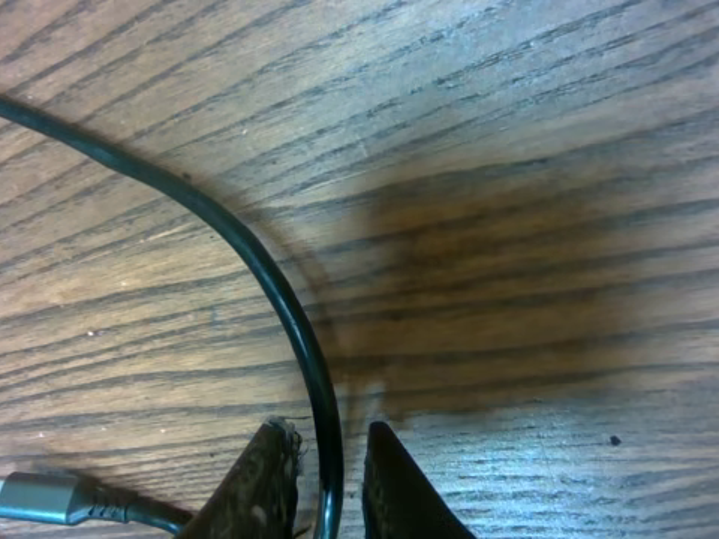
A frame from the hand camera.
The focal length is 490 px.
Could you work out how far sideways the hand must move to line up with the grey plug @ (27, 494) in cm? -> left by 8.6
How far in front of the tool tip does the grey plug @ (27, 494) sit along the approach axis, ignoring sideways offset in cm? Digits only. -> 2.3
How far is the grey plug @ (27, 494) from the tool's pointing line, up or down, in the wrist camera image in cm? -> down by 4.2
